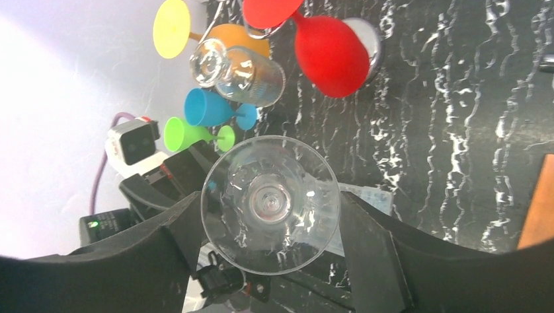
Where along the depth axis is the surface at (297, 106), counting from the camera in inches?
26.0 in
Ranking the surface at (183, 273) and the surface at (250, 195) by distance from the camera, which comes out farther?
the surface at (250, 195)
what depth is the surface at (377, 278) at
I need it in inches.
3.7 in
Give me the depth of the surface at (147, 84). I need it in inches.
32.7 in
Work out how far the surface at (147, 84) is from the surface at (377, 278). I need it in inches.
34.7 in
Between the surface at (139, 90) and the surface at (250, 195), what's the distance in inches?
31.9 in
Camera-to-surface at (139, 90) range in inches?
32.1 in
distance camera the surface at (469, 155)
I need it in inches.
17.6 in
